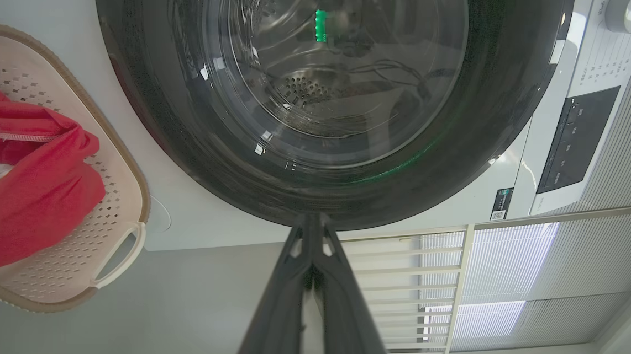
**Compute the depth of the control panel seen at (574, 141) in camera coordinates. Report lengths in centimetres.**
approx. 37.1 centimetres

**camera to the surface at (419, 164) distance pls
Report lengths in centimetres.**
approx. 37.3 centimetres

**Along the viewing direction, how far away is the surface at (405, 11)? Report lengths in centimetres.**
approx. 31.3 centimetres

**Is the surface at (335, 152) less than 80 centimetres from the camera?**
yes

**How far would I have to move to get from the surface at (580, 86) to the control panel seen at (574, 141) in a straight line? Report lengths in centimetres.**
approx. 8.6 centimetres

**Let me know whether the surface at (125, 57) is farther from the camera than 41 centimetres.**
no

